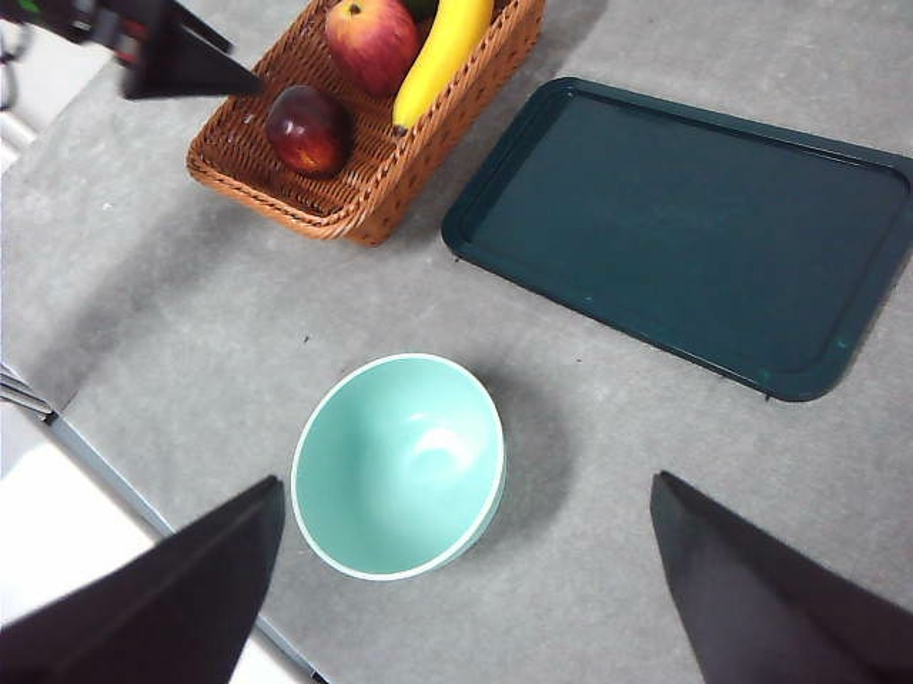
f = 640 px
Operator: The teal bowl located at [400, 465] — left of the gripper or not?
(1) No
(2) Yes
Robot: (2) Yes
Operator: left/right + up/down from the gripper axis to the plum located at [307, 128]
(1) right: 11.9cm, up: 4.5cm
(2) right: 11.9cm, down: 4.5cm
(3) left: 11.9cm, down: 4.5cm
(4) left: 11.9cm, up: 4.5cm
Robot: (4) left: 11.9cm, up: 4.5cm
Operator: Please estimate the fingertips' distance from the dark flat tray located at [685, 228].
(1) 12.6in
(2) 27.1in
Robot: (1) 12.6in
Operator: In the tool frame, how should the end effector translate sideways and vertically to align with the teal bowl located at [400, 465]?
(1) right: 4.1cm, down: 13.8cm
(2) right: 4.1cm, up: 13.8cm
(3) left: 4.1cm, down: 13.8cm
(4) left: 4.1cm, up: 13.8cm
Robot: (3) left: 4.1cm, down: 13.8cm
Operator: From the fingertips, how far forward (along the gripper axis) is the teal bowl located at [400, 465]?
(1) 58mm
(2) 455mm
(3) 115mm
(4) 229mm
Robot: (4) 229mm
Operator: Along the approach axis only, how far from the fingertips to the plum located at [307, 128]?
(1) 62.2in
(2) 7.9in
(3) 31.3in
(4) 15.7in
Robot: (4) 15.7in
